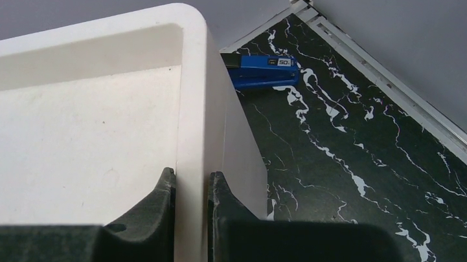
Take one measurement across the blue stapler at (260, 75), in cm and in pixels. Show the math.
True size ≈ 4.7 cm
Opposite edges: (260, 55), (260, 87)
Size in the image = 87 - 55 = 32 px
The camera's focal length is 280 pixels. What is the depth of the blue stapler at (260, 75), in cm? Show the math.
Depth = focal length * true size / size in the image = 280 * 4.7 / 32 = 41.1 cm
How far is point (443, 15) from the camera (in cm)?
31.2
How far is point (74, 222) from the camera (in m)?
0.174
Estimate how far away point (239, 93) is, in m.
0.456
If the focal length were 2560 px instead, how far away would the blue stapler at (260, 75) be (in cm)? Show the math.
Depth = focal length * true size / size in the image = 2560 * 4.7 / 32 = 376.0 cm
